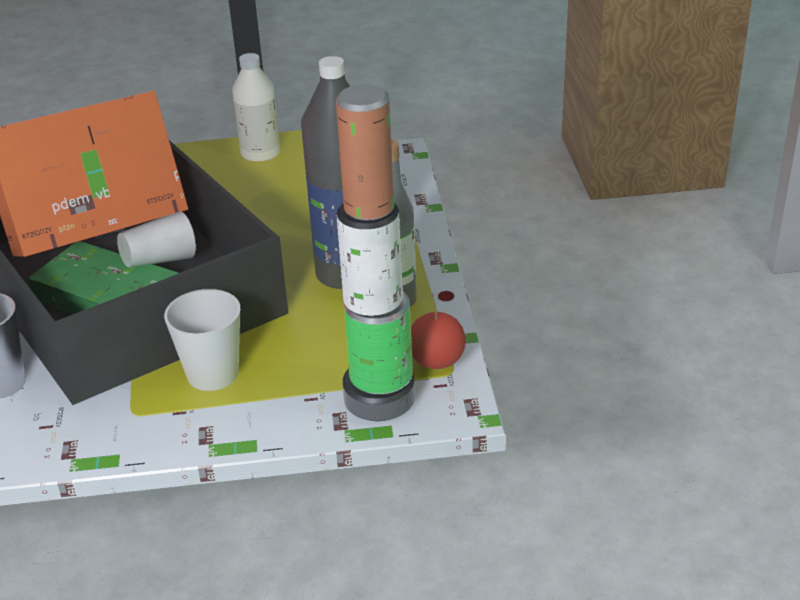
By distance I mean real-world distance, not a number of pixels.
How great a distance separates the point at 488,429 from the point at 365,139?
1.276 feet

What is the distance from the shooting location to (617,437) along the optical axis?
2.379 metres

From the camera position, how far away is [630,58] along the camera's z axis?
2856 millimetres

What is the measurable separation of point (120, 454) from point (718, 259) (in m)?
1.852

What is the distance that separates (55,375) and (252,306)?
0.837 feet

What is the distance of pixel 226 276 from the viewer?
1481 millimetres

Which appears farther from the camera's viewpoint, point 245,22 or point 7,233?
point 245,22

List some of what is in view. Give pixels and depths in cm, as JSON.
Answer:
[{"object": "cup", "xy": [157, 241], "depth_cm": 158.5}]

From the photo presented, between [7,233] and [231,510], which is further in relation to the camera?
[231,510]

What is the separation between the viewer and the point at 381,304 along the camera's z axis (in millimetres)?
1307

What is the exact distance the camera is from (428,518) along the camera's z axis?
2224 mm

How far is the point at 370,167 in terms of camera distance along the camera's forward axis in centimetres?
120.9

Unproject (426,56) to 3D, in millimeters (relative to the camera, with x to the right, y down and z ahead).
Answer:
(84, -772, 3805)

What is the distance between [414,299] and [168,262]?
35.8cm

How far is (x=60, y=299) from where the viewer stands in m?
1.576

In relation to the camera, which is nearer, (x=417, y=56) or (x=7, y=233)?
(x=7, y=233)

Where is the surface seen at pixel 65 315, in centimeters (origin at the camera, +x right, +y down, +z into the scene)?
(-44.0, 2.0, 158.1)

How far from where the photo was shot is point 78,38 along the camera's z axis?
13.172 ft
